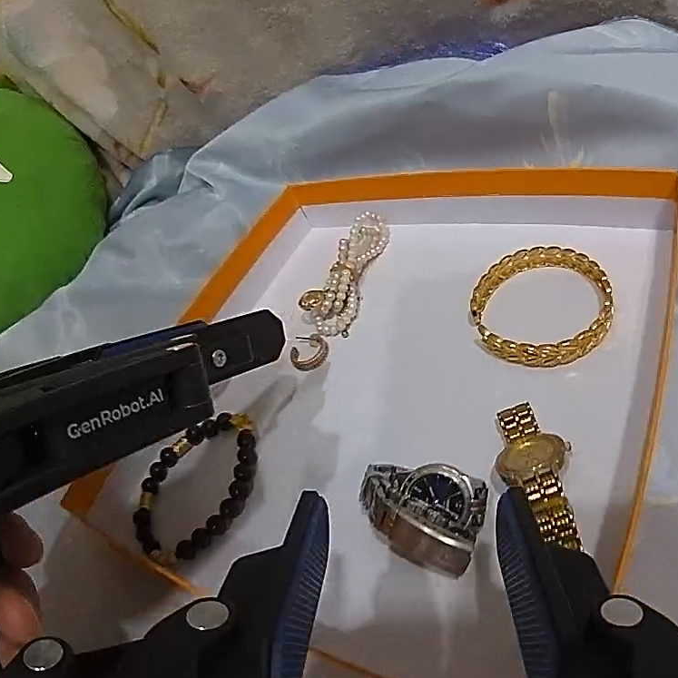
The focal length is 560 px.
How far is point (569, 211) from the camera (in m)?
0.23
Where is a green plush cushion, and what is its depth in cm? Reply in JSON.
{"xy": [12, 240], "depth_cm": 39.6}
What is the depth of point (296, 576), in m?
0.09
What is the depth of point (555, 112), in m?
0.23
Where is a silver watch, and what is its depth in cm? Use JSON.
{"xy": [426, 511], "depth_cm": 16.2}
